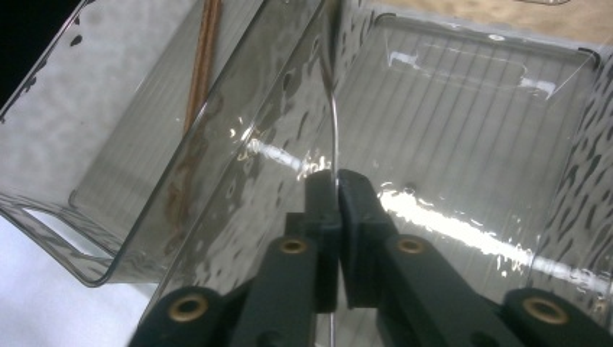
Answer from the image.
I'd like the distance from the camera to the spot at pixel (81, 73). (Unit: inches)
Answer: The depth is 9.7 inches.
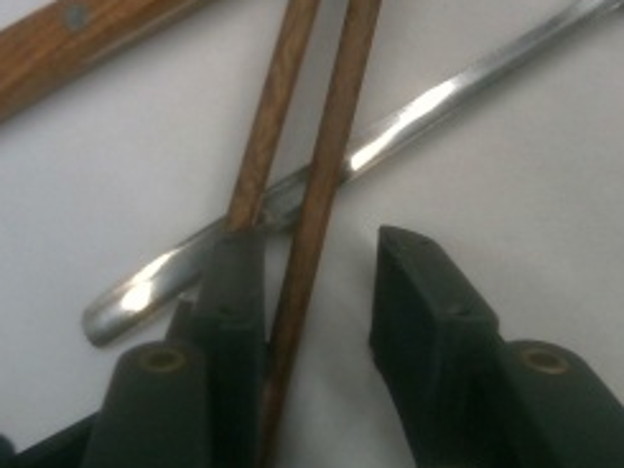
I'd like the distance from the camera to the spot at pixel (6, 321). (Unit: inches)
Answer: The depth is 4.5 inches.
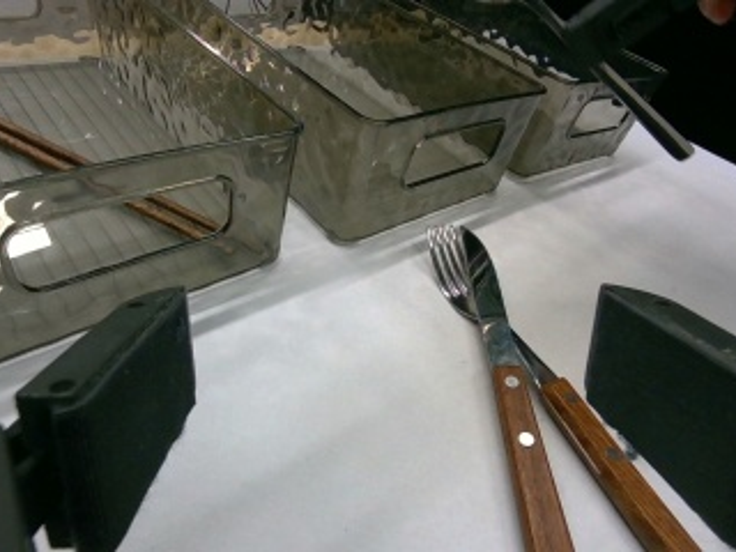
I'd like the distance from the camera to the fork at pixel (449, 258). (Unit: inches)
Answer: The depth is 11.1 inches.
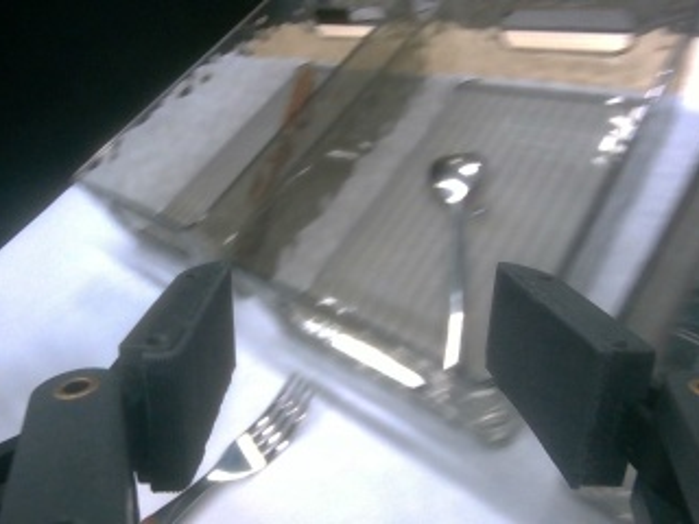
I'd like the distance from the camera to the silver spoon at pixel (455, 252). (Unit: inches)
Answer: The depth is 11.6 inches.
